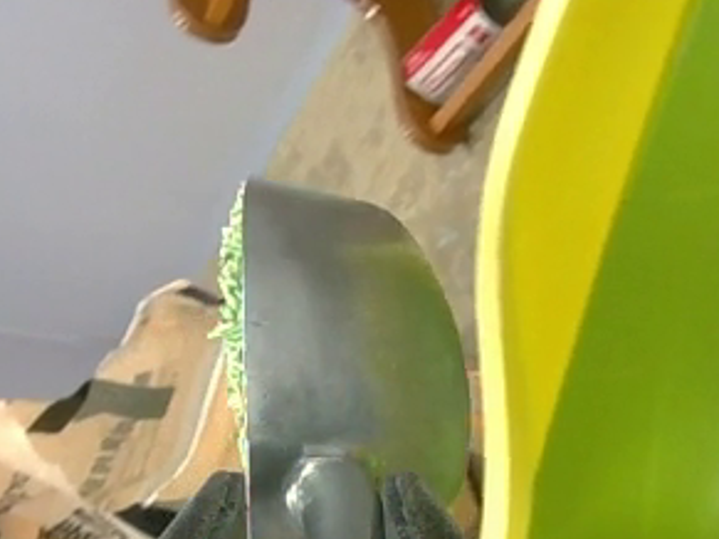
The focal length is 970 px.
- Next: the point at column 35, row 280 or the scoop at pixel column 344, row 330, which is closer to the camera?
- the scoop at pixel column 344, row 330
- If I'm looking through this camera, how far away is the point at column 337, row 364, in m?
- 0.159 m
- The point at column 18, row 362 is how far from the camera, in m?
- 1.043 m
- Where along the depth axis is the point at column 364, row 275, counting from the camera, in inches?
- 6.7 in
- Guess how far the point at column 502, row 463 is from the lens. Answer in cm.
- 31.0 cm
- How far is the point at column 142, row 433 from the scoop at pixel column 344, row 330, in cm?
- 29.8 cm
